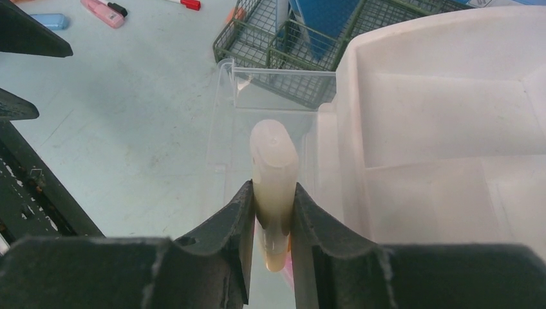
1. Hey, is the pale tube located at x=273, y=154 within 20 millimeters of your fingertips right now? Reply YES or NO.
NO
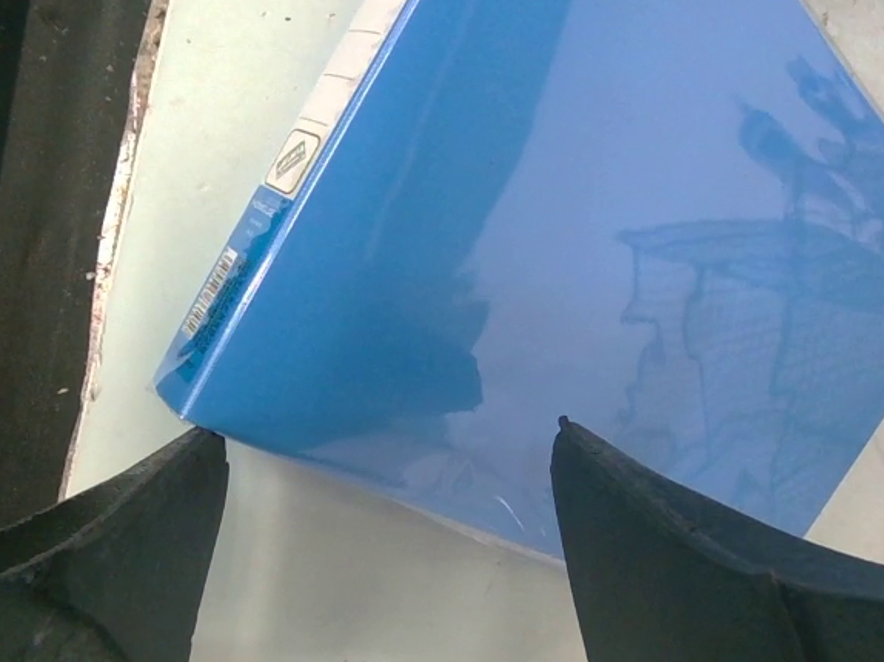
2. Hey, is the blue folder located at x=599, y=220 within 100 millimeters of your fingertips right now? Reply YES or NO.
YES
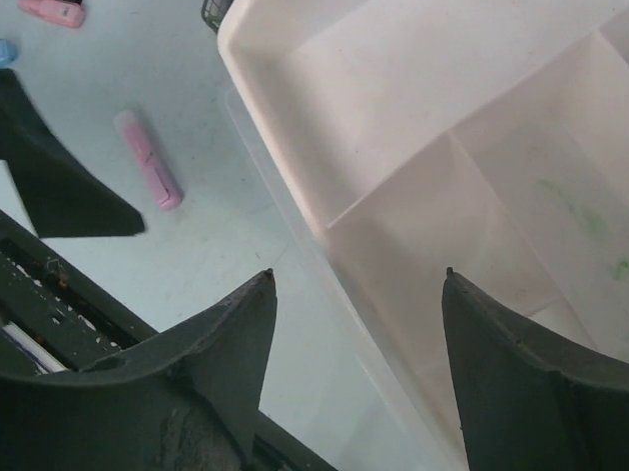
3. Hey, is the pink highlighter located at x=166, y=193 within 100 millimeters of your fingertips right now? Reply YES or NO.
NO
